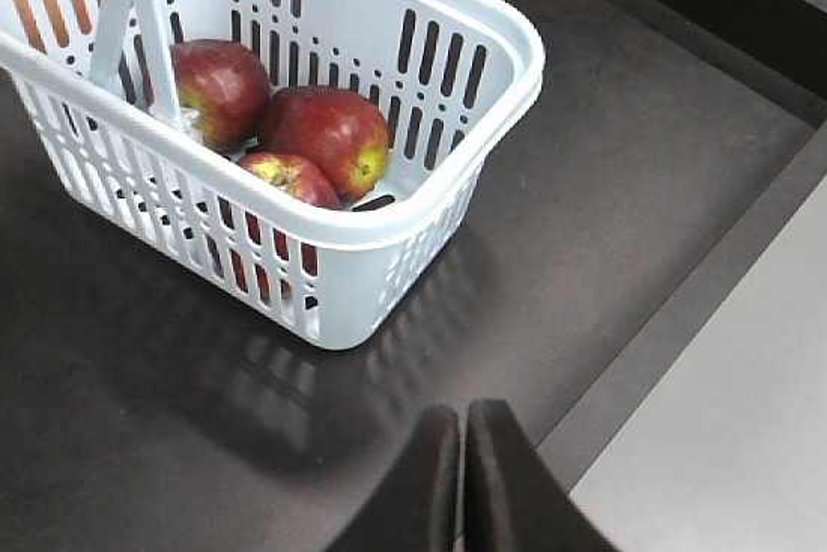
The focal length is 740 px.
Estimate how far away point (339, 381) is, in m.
0.442
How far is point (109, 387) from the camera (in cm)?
41.5
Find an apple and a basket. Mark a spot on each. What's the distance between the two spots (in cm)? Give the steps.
Apple: at (328, 125), depth ~ 45.8 cm
Basket: at (339, 12), depth ~ 47.0 cm
Gap across the image ~ 7.3 cm
Depth gap = 47.0 - 45.8 = 1.2 cm
Distance = sqrt(gap across the image**2 + depth gap**2) = sqrt(7.3**2 + 1.2**2) = 7.4 cm
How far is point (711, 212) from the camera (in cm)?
57.5
